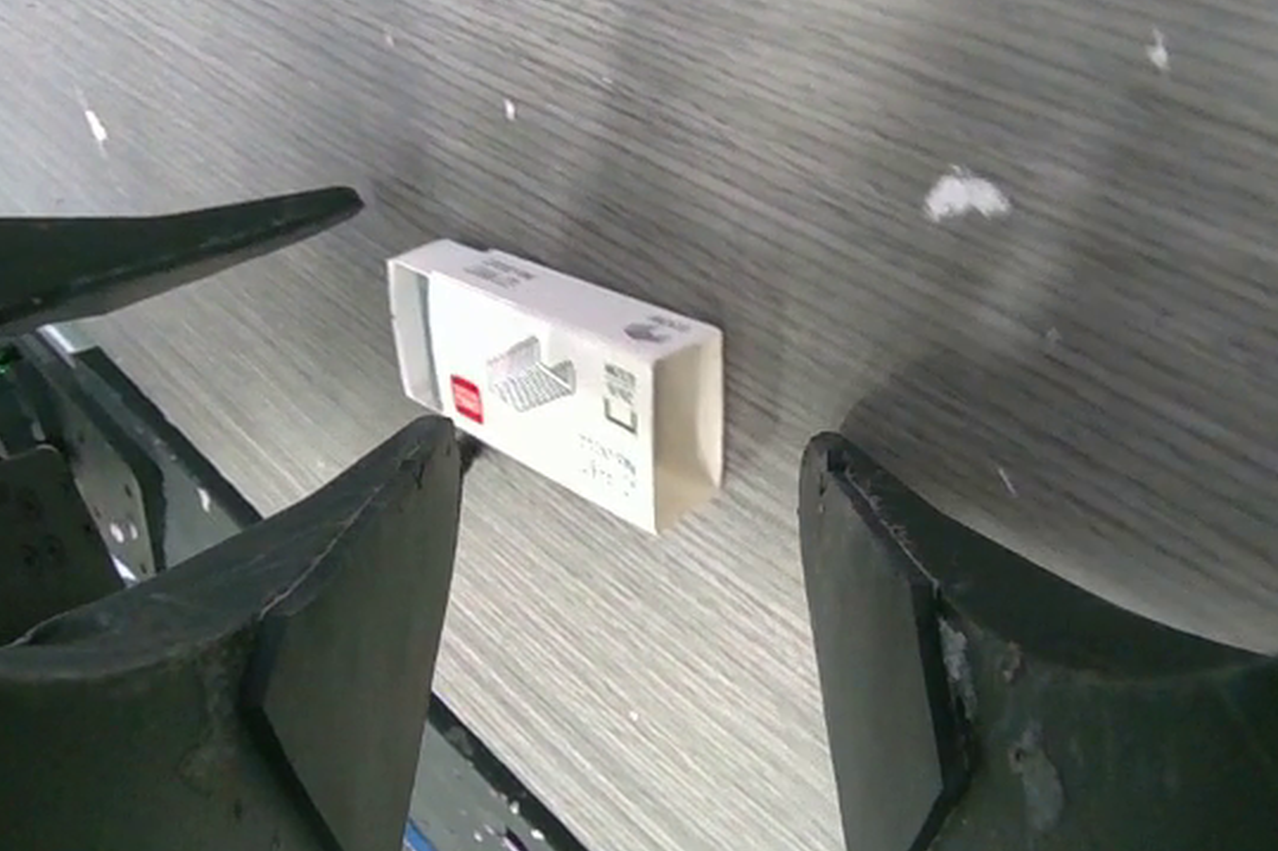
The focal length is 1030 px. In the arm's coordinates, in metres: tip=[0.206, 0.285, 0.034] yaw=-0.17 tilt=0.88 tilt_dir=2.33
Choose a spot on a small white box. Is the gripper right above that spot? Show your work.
Small white box: at (567, 373)
Spot straight below the gripper: (652, 433)
Offset right in the picture ~ -0.017 m
Offset up in the picture ~ 0.004 m
Picture right, in the arm's axes = (cos(yaw), sin(yaw)) = (cos(-0.17), sin(-0.17)) = (0.986, -0.169)
Picture up, in the arm's axes = (-sin(yaw), cos(yaw)) = (0.169, 0.986)
Move = offset right * picture right + offset up * picture up = -0.017 * (0.986, -0.169) + 0.004 * (0.169, 0.986) = (-0.016, 0.007) m
Goal = tip + move = (0.206, 0.285) + (-0.016, 0.007) = (0.190, 0.292) m
Distance to move = sqrt((-0.016)**2 + 0.007**2) = 0.017 m
Lined up (within 0.02 m)? 0.017 < 0.02, so yes
